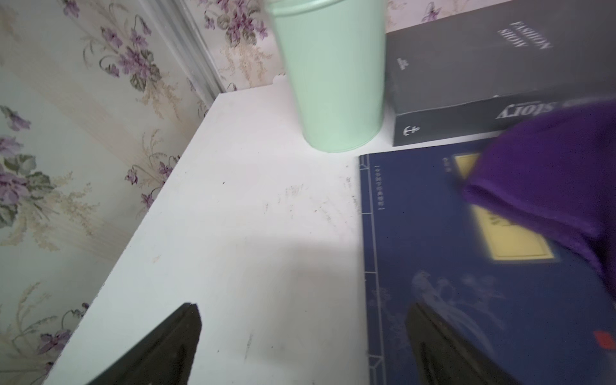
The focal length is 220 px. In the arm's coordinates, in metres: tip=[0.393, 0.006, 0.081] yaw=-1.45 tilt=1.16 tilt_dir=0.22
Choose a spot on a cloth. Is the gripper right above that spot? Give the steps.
Cloth: at (542, 178)
Spot straight below the gripper: (328, 336)
Offset right in the image ≈ 0.163 m
Offset up in the image ≈ 0.081 m
Image right, in the arm's axes = (cos(yaw), sin(yaw)) = (cos(-1.45), sin(-1.45)) = (0.121, -0.993)
Image up, in the arm's axes = (-sin(yaw), cos(yaw)) = (0.993, 0.121)
Move = offset right × image right + offset up × image up = 0.163 × (0.121, -0.993) + 0.081 × (0.993, 0.121) = (0.100, -0.152) m
Target = tip + move = (0.393, 0.006) + (0.100, -0.152) = (0.493, -0.146) m
Distance to move = √(0.100² + (-0.152)²) = 0.182 m
Lined up (within 0.02 m)? 0.182 ≥ 0.02, so no
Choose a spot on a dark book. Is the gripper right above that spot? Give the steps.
Dark book: at (482, 68)
Spot straight below the gripper: (328, 336)
Offset right in the image ≈ 0.177 m
Offset up in the image ≈ 0.204 m
Image right, in the arm's axes = (cos(yaw), sin(yaw)) = (cos(-1.45), sin(-1.45)) = (0.121, -0.993)
Image up, in the arm's axes = (-sin(yaw), cos(yaw)) = (0.993, 0.121)
Move = offset right × image right + offset up × image up = 0.177 × (0.121, -0.993) + 0.204 × (0.993, 0.121) = (0.224, -0.151) m
Target = tip + move = (0.393, 0.006) + (0.224, -0.151) = (0.617, -0.145) m
Distance to move = √(0.224² + (-0.151)²) = 0.270 m
Lined up (within 0.02 m)? 0.270 ≥ 0.02, so no
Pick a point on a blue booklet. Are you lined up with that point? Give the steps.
Blue booklet: at (520, 295)
Spot straight below the gripper: (328, 336)
Offset right in the image ≈ 0.122 m
Offset up in the image ≈ 0.014 m
Image right, in the arm's axes = (cos(yaw), sin(yaw)) = (cos(-1.45), sin(-1.45)) = (0.121, -0.993)
Image up, in the arm's axes = (-sin(yaw), cos(yaw)) = (0.993, 0.121)
Move = offset right × image right + offset up × image up = 0.122 × (0.121, -0.993) + 0.014 × (0.993, 0.121) = (0.029, -0.119) m
Target = tip + move = (0.393, 0.006) + (0.029, -0.119) = (0.422, -0.113) m
Distance to move = √(0.029² + (-0.119)²) = 0.122 m
Lined up (within 0.02 m)? 0.122 ≥ 0.02, so no
